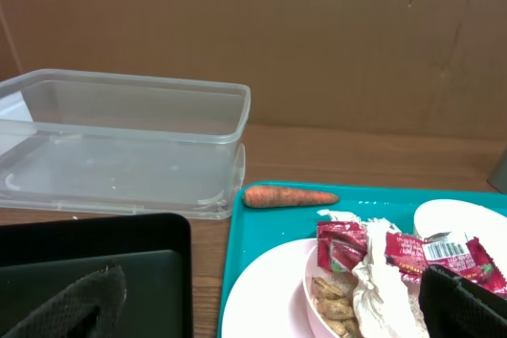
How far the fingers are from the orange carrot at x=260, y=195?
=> around 27.3 cm
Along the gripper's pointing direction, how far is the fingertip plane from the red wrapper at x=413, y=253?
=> around 13.1 cm
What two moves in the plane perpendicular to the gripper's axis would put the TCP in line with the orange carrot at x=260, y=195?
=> left 1.5 cm and down 12.1 cm
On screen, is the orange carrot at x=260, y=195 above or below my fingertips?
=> above
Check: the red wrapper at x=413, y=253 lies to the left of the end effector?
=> no
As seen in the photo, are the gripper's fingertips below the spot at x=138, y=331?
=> no
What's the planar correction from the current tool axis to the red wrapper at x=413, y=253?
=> right 11.9 cm and down 10.8 cm
